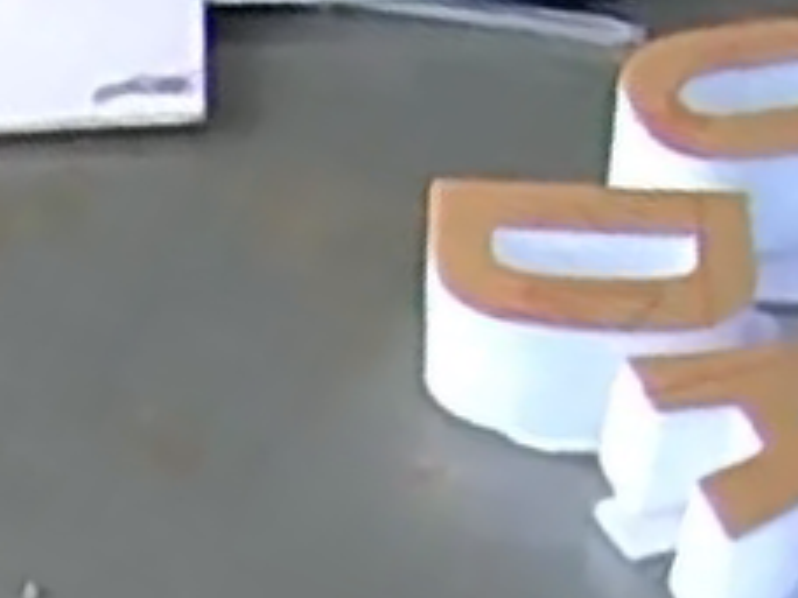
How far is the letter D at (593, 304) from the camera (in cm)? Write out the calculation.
Edges: (422, 329), (766, 329)
Physical size ≈ 9.1 cm
Size in pixels = 766 - 422 = 344 px
Focal length ≈ 2300 px
Distance = focal length × physical size / size in pixels = 2300 × 9.1 / 344 = 60.8 cm
